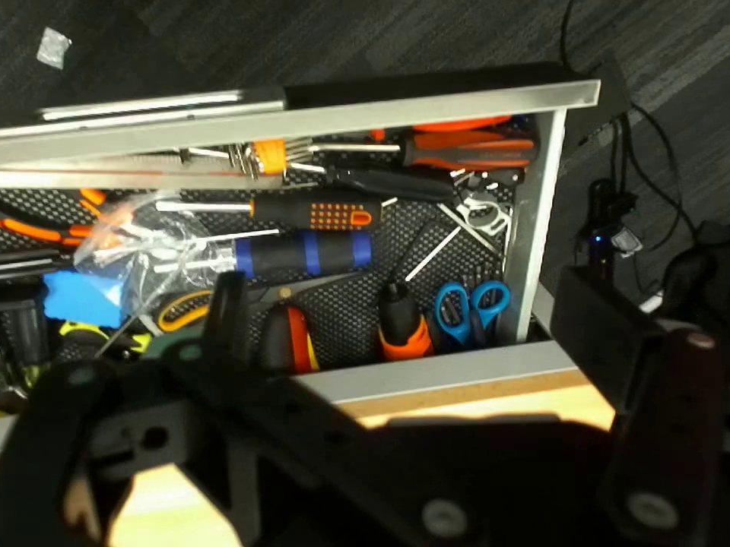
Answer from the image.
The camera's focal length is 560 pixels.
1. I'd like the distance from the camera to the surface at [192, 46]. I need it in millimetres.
1049
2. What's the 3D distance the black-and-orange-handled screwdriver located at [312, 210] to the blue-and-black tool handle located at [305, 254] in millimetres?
37
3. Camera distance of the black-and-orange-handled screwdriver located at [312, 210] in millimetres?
421
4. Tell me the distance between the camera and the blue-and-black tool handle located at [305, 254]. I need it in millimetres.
438
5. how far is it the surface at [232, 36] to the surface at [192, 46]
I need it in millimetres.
80
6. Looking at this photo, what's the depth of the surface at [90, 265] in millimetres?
402
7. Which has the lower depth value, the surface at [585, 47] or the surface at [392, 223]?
surface at [392, 223]
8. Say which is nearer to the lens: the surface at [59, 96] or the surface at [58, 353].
surface at [58, 353]
